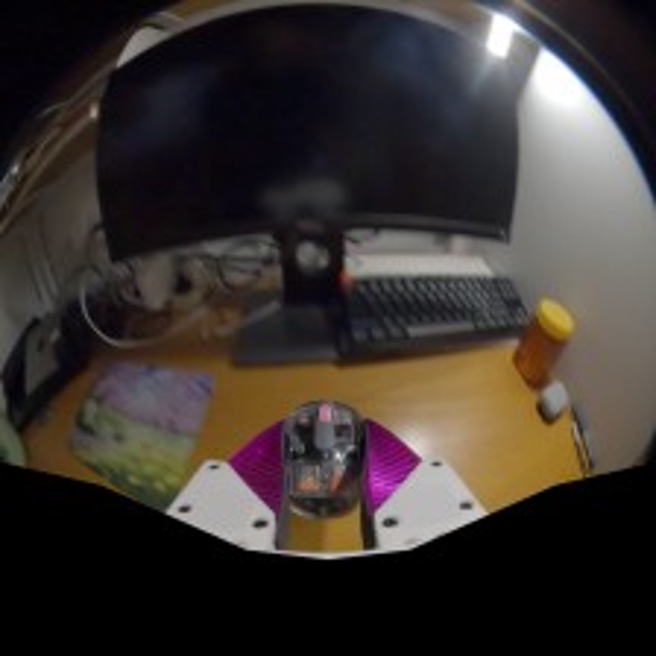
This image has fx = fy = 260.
Q1. What's the depth to the spot at pixel (x=431, y=142)?
A1. Roughly 20.9 centimetres

Q2. How far are the spot at pixel (x=194, y=256) and the spot at pixel (x=306, y=133) from each other?
A2. Roughly 30.4 centimetres

Q3. Which of the spot at pixel (x=194, y=256) and the spot at pixel (x=306, y=133) is at the front, depth-wise?
A3. The spot at pixel (x=306, y=133)

Q4. Checking: how far is the spot at pixel (x=314, y=247) from my camera right now?
A4. Roughly 38.4 centimetres

Q5. Compared with the spot at pixel (x=543, y=382), is the spot at pixel (x=253, y=244) farther from the camera? Write 1 for yes and 0 for no.
A5. 1

Q6. I'm checking: the spot at pixel (x=259, y=411) further than 23 centimetres from the camera? Write 1 for yes and 0 for no.
A6. 1

